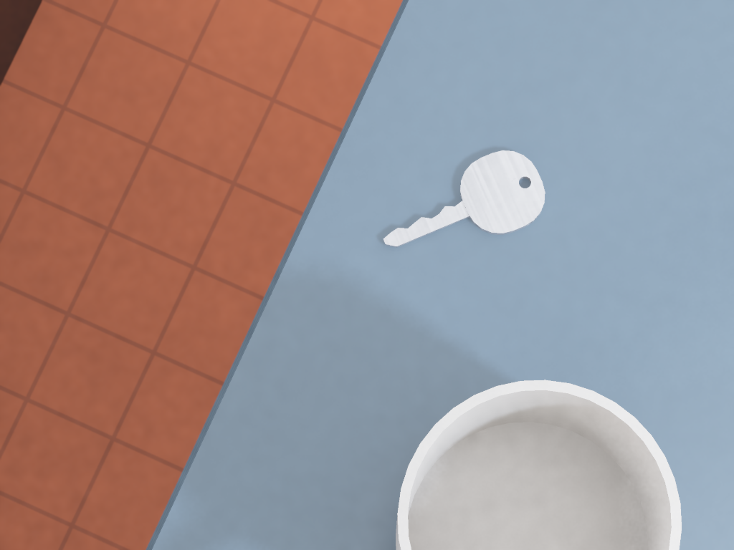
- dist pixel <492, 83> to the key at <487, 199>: 4.0 centimeters
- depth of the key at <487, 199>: 93.5 centimeters
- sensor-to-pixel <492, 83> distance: 94.5 centimeters
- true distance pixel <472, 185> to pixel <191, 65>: 77.3 centimeters
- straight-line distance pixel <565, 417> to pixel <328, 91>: 81.0 centimeters
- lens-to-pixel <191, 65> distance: 169.0 centimeters
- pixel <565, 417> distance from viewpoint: 89.6 centimeters
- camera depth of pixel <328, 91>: 168.7 centimeters
